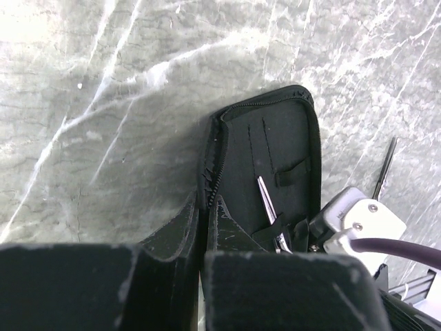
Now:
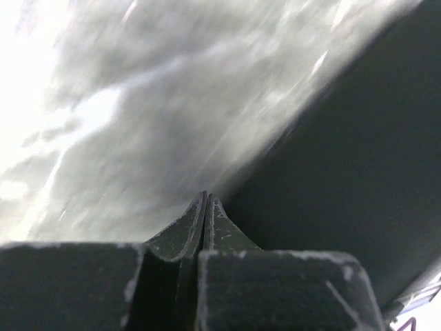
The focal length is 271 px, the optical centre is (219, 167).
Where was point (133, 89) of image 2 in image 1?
[177, 63]
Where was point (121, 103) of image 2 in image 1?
[170, 72]
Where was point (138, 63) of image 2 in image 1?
[181, 45]
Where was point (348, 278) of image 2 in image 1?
on the gripper
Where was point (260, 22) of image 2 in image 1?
[256, 22]
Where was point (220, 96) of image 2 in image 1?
[233, 72]
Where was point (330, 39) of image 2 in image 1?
[302, 36]
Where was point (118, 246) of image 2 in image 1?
on the gripper
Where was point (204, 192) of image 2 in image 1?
moved
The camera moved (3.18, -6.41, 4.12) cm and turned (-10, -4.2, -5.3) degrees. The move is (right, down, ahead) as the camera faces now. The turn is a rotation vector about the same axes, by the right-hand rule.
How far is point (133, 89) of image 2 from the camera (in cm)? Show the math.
In image 1: (177, 63)
Lens distortion: small
Corrected for the turn = (177, 63) rotated by (10, 4.2, 5.3) degrees = (207, 2)
Parallax in y = 2 - 89 = -87 px
Pixels from centre = 2 - 167 = -165 px
Depth = (focal length · move down - pixels from centre · move ahead) / parallax = (271 · (-6.41) - (-165) · 4.12) / (-87) = (-1737.11 - (-679.8)) / (-87) = -1057.31 / (-87) = 12.2 cm
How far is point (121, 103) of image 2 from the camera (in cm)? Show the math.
In image 1: (170, 72)
Lens distortion: small
Corrected for the turn = (170, 72) rotated by (10, 4.2, 5.3) degrees = (199, 12)
Parallax in y = 12 - 103 = -91 px
Pixels from centre = 12 - 167 = -155 px
Depth = (focal length · move down - pixels from centre · move ahead) / parallax = (271 · (-6.41) - (-155) · 4.12) / (-91) = (-1737.11 - (-638.6)) / (-91) = -1098.51 / (-91) = 12.1 cm
